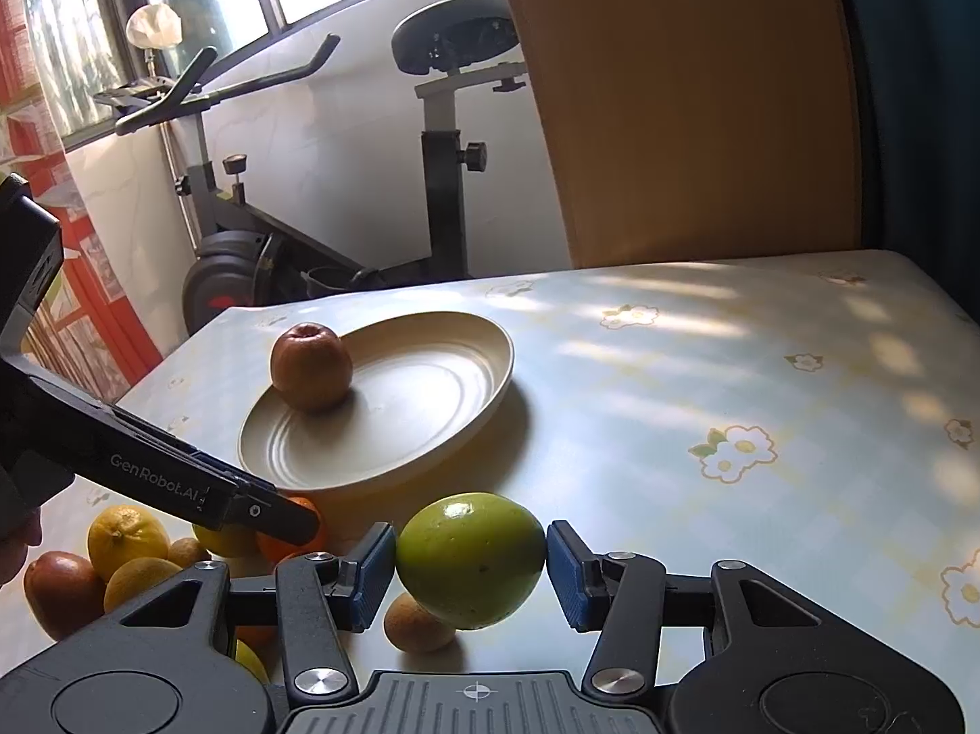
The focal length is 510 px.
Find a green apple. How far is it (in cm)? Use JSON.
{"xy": [473, 551], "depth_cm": 12.6}
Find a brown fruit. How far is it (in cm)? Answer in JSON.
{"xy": [308, 362], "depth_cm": 33.5}
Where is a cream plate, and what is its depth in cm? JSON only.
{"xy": [432, 374], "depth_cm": 35.7}
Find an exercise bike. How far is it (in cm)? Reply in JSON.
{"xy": [251, 258], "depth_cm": 99.4}
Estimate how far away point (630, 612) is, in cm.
7.5
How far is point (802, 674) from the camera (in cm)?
5.1
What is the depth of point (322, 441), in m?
0.33
